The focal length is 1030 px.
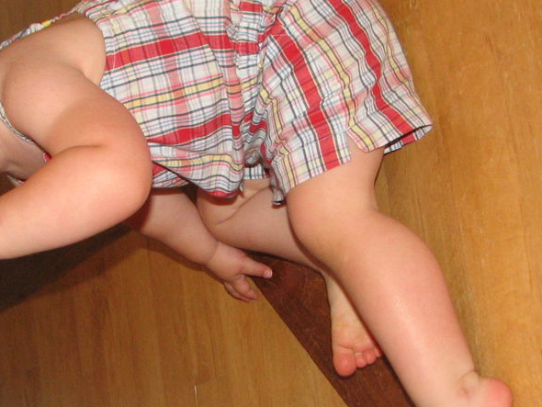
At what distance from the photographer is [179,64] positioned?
1.12 meters

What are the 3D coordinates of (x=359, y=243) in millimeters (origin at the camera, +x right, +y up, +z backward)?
(90, -40, -1048)

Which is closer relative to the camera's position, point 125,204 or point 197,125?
point 125,204

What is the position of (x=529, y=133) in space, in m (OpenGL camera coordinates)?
(0.25, 0.07, -1.02)

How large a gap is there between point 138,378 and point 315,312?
53 centimetres

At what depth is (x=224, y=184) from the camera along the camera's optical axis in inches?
47.8

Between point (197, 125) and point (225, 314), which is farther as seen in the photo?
point (225, 314)

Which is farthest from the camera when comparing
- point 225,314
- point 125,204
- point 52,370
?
point 52,370

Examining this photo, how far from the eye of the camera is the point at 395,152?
1.22 meters

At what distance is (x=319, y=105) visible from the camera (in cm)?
110

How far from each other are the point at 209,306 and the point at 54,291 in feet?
1.91

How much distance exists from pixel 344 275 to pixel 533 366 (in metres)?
0.20

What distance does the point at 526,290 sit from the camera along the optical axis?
1.02 metres

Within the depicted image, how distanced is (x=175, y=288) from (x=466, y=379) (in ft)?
2.45

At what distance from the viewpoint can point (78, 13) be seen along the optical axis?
1.16 meters

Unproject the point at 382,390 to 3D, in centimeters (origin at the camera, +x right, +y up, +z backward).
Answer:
(13, -22, -121)

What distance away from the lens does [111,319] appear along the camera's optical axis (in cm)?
184

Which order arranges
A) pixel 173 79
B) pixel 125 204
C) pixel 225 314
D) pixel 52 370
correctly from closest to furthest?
1. pixel 125 204
2. pixel 173 79
3. pixel 225 314
4. pixel 52 370

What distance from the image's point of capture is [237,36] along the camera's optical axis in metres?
1.14

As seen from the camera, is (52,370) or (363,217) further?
(52,370)

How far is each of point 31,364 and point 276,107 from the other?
1231 millimetres

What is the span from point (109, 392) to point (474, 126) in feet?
3.29

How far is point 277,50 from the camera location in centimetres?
113
